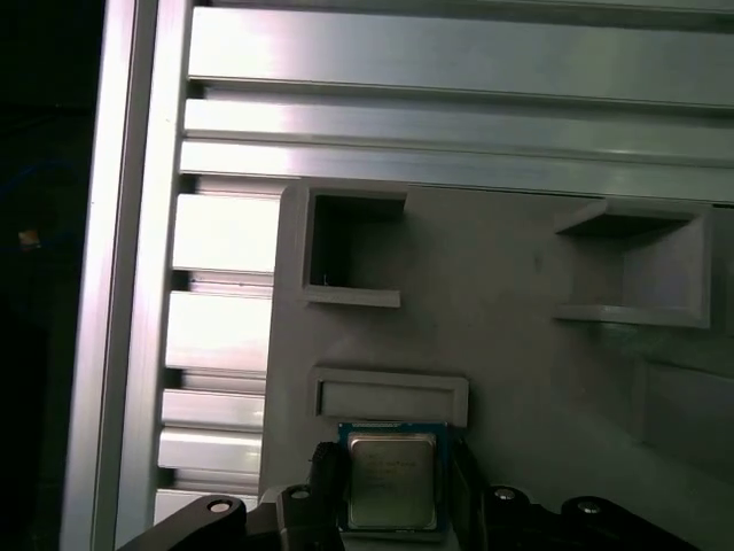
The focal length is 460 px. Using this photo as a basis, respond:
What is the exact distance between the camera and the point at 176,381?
0.188 meters

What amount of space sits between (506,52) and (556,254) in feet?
0.287

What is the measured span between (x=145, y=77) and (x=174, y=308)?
0.328ft

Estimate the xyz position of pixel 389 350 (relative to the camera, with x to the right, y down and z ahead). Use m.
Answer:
(0.008, 0.027, 0.176)

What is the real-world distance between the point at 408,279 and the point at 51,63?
1.310 meters

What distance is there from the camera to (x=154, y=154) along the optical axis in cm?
18.8

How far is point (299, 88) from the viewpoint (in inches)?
7.51

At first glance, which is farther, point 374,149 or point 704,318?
point 374,149

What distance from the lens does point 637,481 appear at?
6.79 inches

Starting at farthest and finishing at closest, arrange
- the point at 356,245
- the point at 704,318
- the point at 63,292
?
the point at 63,292, the point at 356,245, the point at 704,318

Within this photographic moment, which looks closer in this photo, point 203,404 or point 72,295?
point 203,404

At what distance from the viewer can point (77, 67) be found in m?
1.085

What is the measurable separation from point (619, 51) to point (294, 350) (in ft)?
0.598

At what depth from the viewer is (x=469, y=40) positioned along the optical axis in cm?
18.9

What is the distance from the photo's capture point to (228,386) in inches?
7.32

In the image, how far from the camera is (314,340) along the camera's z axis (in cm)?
17.7

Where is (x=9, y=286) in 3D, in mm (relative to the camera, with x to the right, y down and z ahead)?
(-853, 12, 1068)
